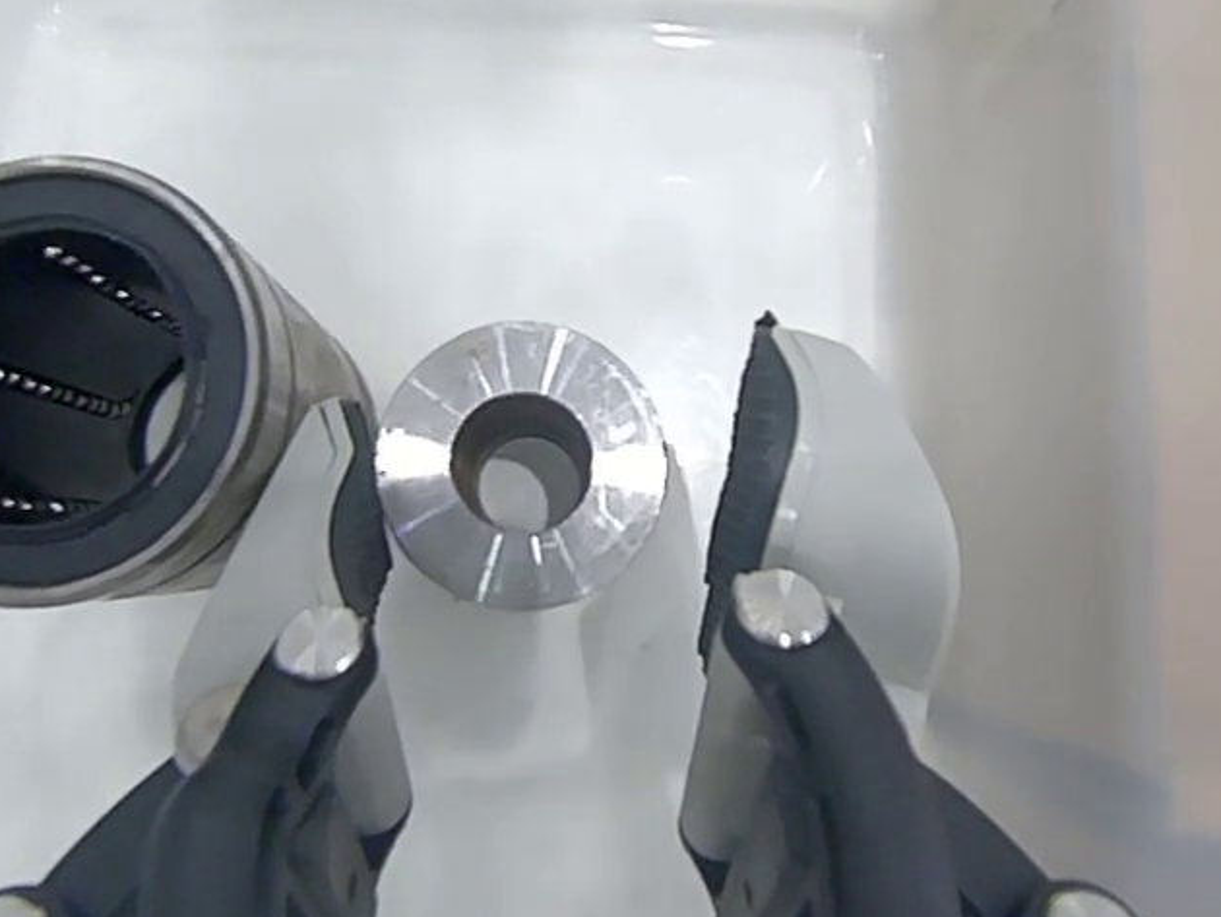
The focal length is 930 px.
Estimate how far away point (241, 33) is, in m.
0.184
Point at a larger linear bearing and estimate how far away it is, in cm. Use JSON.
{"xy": [39, 377], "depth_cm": 12.5}
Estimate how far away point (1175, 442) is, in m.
0.105
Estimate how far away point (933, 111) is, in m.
0.177
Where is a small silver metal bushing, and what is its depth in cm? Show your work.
Position in the image: (572, 530)
Opposite edges: (418, 569), (623, 363)
Size in the image = sqrt((623 - 418)**2 + (569 - 363)**2) = 291 px
Actual size ~ 3.8 cm
Distance = focal length * actual size / size in the image = 930 * 3.8 / 291 = 12.1 cm
